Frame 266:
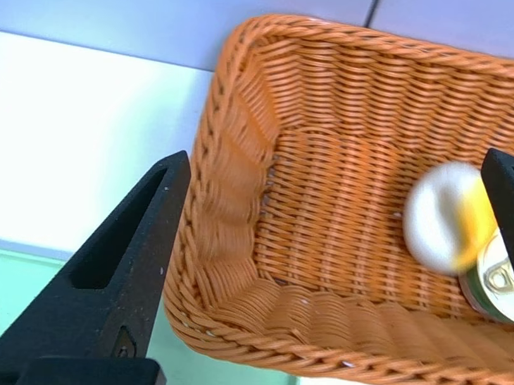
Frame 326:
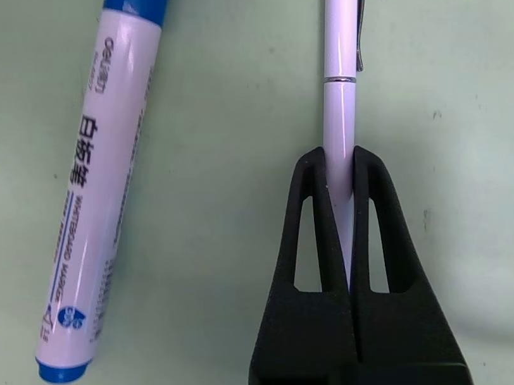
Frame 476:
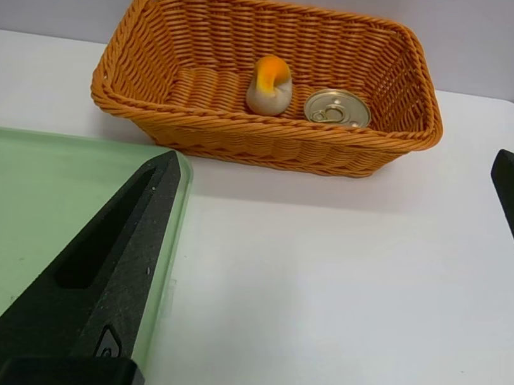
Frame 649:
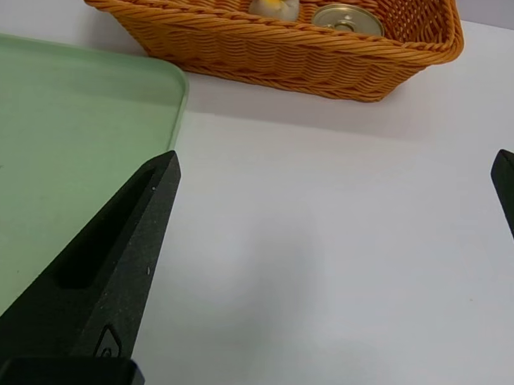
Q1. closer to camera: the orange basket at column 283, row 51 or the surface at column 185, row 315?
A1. the surface at column 185, row 315

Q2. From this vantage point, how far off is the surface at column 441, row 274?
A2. about 29.0 cm

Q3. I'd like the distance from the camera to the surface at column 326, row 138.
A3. about 35.5 cm

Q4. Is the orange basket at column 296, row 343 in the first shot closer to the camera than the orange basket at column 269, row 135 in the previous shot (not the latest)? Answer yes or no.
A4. yes

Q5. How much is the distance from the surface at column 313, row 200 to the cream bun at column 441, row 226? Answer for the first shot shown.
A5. about 9.0 cm

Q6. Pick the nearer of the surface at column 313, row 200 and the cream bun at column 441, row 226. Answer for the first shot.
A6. the cream bun at column 441, row 226

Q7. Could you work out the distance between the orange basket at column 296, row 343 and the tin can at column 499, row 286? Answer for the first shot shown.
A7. about 14.0 cm

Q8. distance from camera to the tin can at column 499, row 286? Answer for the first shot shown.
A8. about 24.4 cm

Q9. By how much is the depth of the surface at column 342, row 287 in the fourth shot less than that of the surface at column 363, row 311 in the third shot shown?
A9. 4.8 cm

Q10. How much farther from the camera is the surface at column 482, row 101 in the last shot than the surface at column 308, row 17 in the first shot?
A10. 14.7 cm

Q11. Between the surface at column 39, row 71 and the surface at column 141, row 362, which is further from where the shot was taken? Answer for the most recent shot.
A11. the surface at column 39, row 71

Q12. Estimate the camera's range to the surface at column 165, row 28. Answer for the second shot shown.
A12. about 11.5 cm

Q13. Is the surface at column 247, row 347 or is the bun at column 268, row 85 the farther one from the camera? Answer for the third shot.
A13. the bun at column 268, row 85

